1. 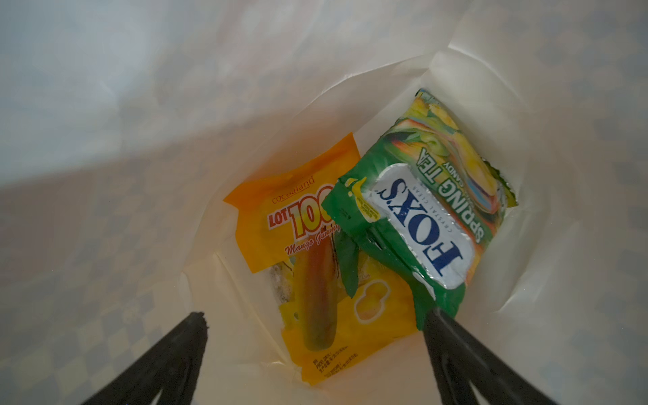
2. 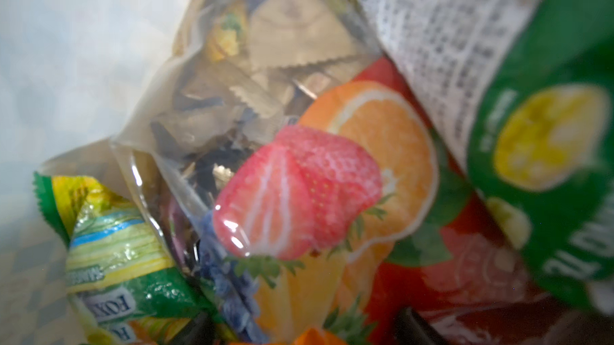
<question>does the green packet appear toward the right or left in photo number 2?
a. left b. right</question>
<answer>a</answer>
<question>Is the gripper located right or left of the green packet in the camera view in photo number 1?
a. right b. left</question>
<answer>b</answer>
